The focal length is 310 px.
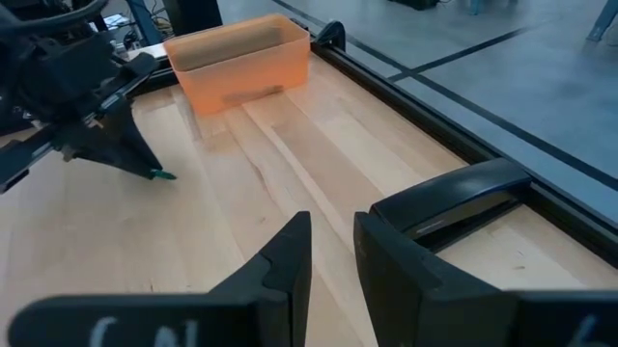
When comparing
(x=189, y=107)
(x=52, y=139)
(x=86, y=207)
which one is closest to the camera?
(x=52, y=139)

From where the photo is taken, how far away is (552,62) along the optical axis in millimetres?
2158

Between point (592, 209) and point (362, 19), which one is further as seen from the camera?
point (362, 19)

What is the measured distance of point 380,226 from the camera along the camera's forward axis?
9.2 centimetres

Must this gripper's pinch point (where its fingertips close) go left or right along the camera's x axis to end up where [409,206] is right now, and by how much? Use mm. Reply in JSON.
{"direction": "right", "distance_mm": 61}

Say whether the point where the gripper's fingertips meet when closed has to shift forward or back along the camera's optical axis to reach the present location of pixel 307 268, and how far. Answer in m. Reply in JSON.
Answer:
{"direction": "back", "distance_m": 0.026}

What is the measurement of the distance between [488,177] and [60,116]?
0.361 meters

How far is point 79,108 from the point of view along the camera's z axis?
0.890ft

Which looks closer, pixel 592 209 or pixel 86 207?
pixel 592 209

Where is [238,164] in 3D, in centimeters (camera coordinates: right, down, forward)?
(-7.6, -0.9, 34.8)

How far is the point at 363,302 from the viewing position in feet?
0.752

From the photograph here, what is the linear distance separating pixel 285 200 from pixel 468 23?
10.246 ft

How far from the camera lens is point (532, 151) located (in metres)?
1.555

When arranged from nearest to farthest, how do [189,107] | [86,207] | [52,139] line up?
[52,139], [86,207], [189,107]

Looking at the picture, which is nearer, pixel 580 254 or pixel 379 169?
pixel 580 254

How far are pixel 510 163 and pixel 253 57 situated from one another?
0.313m

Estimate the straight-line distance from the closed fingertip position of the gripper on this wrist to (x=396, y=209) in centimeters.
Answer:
12.1

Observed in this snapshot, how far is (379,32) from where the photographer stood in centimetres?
275.2

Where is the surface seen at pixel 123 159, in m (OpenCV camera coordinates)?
(-0.184, -0.013, 0.309)

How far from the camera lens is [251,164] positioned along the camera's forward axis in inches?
13.62

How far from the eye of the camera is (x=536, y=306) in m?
0.034

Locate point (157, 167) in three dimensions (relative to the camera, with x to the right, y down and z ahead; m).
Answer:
(-0.159, -0.005, 0.331)

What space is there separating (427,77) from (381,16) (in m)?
1.210

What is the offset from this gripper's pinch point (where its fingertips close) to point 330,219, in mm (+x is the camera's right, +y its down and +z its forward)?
(10, 24, 175)

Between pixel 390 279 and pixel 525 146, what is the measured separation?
1.873 metres

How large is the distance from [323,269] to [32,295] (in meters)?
0.239

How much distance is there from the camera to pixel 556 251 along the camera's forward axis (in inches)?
9.62
